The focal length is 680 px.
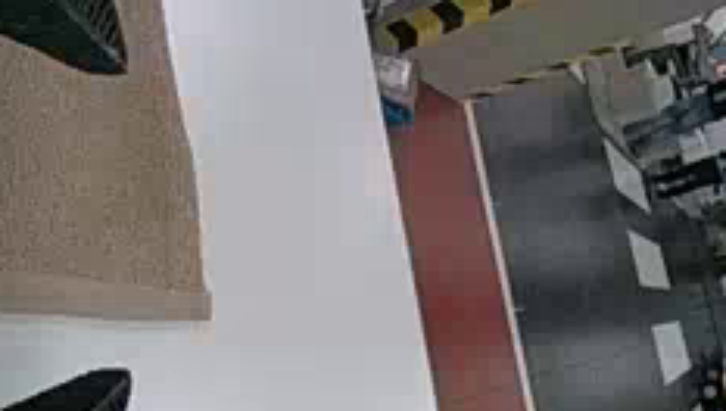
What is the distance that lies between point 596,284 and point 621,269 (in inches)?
39.36

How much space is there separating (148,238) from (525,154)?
393.9 centimetres

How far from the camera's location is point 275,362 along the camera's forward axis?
15.72 inches

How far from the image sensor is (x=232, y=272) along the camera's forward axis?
0.392m

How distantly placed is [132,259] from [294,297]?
129mm

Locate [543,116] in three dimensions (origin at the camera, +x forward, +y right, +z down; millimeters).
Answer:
(4796, 1292, -633)

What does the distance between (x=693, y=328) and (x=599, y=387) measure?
5.119 metres

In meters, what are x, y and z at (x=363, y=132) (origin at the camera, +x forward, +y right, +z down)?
(0.566, 0.001, -0.061)

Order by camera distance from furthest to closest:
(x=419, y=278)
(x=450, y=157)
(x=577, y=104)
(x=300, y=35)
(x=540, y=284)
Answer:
(x=577, y=104) > (x=540, y=284) > (x=450, y=157) > (x=419, y=278) > (x=300, y=35)

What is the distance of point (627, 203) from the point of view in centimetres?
681.8

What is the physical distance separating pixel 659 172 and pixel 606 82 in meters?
2.312

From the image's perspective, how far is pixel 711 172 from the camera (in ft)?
26.947

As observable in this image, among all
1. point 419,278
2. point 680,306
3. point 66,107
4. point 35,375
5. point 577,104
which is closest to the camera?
point 35,375

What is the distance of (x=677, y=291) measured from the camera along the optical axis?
822.5 cm

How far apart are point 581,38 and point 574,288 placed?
1962 mm

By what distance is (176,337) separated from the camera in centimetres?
34.5

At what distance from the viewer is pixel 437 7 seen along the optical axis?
2444 millimetres

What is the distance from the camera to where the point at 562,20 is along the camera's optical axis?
2.566 m

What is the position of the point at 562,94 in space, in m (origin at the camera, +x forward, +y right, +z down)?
(5.484, 1.632, -0.903)

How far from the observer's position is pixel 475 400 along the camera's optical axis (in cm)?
256.4

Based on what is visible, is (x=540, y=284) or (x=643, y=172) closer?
(x=540, y=284)

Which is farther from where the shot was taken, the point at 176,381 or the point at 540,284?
the point at 540,284

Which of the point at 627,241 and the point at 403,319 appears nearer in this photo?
the point at 403,319
